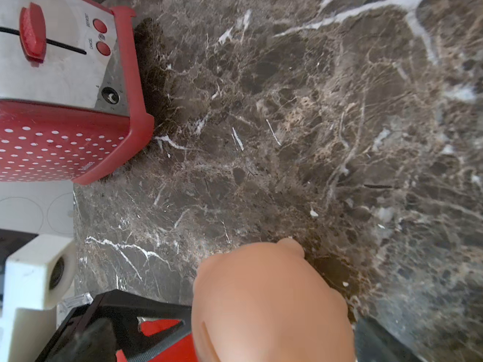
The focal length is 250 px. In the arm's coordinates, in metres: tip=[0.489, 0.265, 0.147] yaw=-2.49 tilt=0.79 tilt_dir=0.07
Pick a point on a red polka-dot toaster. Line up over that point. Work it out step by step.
Red polka-dot toaster: pixel (40, 99)
Where the gripper would land: (342, 251)
Offset right in the picture ~ -0.245 m
Offset up in the picture ~ 0.124 m
Picture right, in the arm's axes = (cos(yaw), sin(yaw)) = (cos(-2.49), sin(-2.49)) = (-0.795, -0.606)
Picture up, in the arm's axes = (-sin(yaw), cos(yaw)) = (0.606, -0.795)
Move = offset right * picture right + offset up * picture up = -0.245 * (-0.795, -0.606) + 0.124 * (0.606, -0.795) = (0.270, 0.050) m
New position = tip + move = (0.489, 0.265) + (0.270, 0.050) = (0.759, 0.315) m
Length of the move = sqrt(0.270**2 + 0.050**2) = 0.275 m
Lined up before moving (within 0.02 m)? 0.275 >= 0.02, so no
